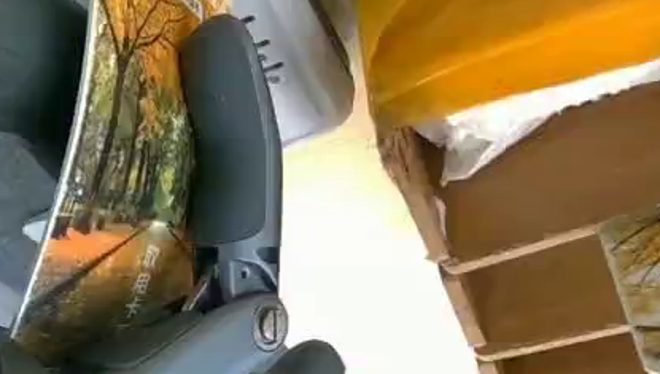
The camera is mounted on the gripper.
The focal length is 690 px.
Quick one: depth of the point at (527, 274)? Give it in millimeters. 174 mm
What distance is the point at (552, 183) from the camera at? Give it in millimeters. 156 mm
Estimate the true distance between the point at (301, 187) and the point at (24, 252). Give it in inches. 59.0 in
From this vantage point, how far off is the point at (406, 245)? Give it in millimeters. 293 mm
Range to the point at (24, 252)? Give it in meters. 1.559 m
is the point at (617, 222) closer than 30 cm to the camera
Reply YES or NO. YES
